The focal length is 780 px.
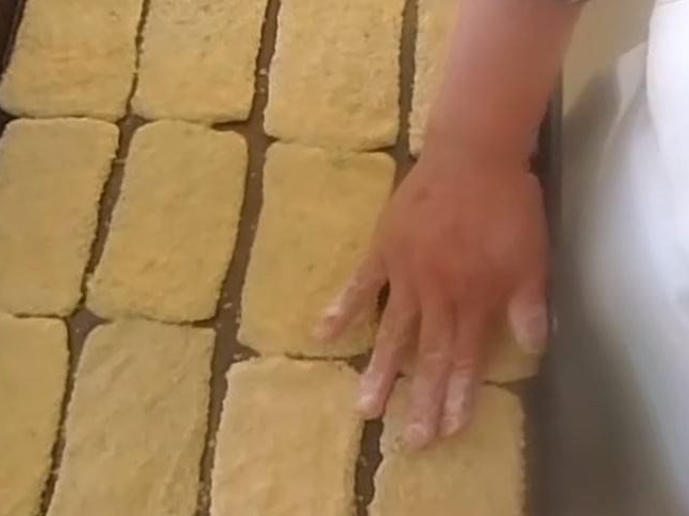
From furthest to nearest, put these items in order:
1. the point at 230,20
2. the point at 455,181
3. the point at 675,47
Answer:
1. the point at 230,20
2. the point at 455,181
3. the point at 675,47

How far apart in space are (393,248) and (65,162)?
0.244m

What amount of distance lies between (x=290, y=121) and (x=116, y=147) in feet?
0.409

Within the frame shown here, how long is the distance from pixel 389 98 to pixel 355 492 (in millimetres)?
266

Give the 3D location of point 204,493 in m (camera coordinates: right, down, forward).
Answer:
(-0.086, 0.145, 0.490)

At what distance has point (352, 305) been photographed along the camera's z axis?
19.07 inches

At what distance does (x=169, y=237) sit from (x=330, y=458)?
18.1cm

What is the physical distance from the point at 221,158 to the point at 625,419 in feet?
1.093

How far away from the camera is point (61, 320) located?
0.522m

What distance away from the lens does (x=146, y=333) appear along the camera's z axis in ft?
1.683

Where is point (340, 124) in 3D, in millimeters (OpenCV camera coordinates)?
(-3, -93, 542)

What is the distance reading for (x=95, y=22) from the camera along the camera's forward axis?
1.889 feet

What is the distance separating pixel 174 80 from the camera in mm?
564

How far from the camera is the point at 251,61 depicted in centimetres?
56.2

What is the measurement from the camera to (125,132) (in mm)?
557

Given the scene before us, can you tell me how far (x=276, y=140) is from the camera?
0.542 metres

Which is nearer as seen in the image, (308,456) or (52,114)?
(308,456)

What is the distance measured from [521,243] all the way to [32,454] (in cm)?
32.8

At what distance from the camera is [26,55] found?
1.872ft

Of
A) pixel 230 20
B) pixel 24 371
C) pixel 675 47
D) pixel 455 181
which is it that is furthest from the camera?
pixel 230 20

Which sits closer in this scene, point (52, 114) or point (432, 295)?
point (432, 295)

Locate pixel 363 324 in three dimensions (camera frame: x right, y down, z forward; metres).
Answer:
(0.012, 0.042, 0.502)
